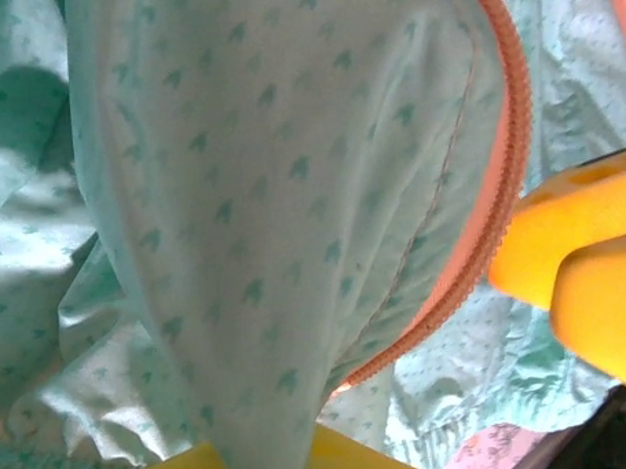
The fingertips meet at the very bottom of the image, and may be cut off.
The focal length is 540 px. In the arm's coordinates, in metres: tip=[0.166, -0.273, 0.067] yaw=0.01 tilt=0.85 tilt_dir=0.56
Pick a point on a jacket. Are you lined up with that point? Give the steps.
Jacket: pixel (241, 198)
Going straight down, the gripper lands at: (140, 390)
Offset right in the image: about -0.017 m, after correcting for the viewing angle (in raw pixels, the point is right of the landing spot)
Offset up in the image: about 0.043 m
Image right, in the arm's axes = (cos(yaw), sin(yaw)) = (cos(0.01), sin(0.01)) = (1.000, 0.010)
Image up, in the arm's axes = (-sin(yaw), cos(yaw)) = (-0.010, 1.000)
Move = offset right * image right + offset up * image up = -0.017 * (1.000, 0.010) + 0.043 * (-0.010, 1.000) = (-0.017, 0.043) m
Goal = tip + move = (0.166, -0.273) + (-0.017, 0.043) = (0.149, -0.230) m
Distance to move = sqrt((-0.017)^2 + 0.043^2) = 0.046 m
Lined up (within 0.02 m)? 0.046 >= 0.02, so no
